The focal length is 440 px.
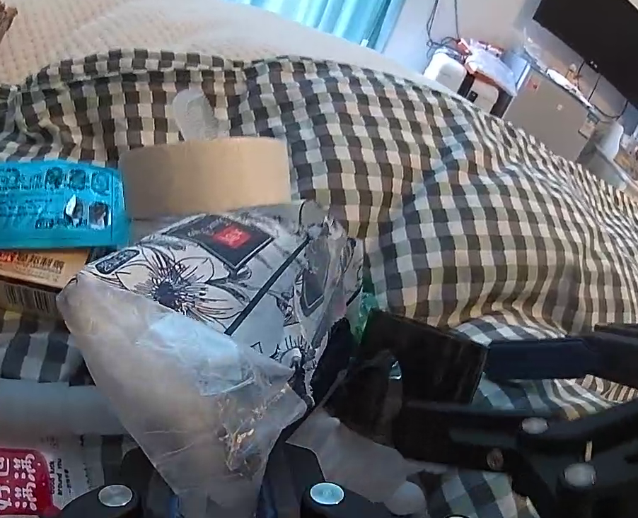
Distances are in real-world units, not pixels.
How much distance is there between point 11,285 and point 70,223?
0.044 metres

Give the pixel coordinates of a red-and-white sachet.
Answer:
[6,475]

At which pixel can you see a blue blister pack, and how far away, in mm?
(35, 207), 188 mm

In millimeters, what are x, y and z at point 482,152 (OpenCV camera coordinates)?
(124, -80, 304)

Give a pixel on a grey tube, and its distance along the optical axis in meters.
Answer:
(49, 412), 0.118 meters

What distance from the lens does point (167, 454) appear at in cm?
7.4

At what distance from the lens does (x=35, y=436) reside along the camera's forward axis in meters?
0.114

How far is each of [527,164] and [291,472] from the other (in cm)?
31.8

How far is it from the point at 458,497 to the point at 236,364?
0.166 metres

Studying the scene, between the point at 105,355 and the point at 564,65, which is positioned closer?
the point at 105,355

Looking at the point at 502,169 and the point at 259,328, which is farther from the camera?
the point at 502,169

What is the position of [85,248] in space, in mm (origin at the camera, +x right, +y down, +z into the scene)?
(-112, -7, 191)

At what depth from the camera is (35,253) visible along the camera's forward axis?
17.7cm

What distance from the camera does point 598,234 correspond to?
0.284 m

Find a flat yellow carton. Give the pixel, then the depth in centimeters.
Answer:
(6,278), 16.3 centimeters

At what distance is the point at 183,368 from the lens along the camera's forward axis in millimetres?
76

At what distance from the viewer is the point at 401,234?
270 millimetres

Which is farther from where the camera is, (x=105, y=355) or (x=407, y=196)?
(x=407, y=196)

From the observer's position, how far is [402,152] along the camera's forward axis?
299 millimetres

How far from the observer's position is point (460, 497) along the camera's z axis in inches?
7.33

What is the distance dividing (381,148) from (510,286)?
0.125 meters
